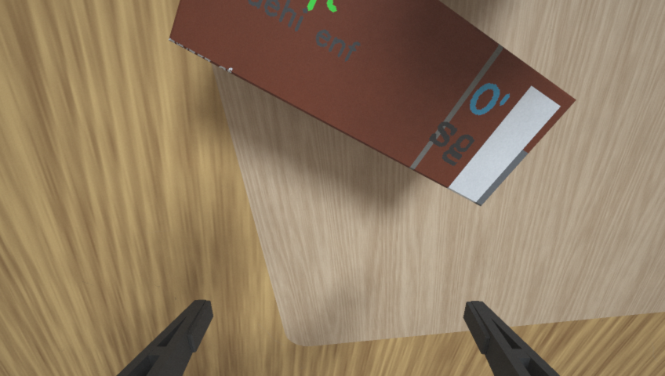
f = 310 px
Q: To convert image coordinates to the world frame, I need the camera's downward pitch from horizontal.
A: Approximately 62 deg
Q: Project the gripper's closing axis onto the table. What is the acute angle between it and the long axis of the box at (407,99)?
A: Approximately 30 deg
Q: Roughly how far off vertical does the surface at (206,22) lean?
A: Approximately 90 deg
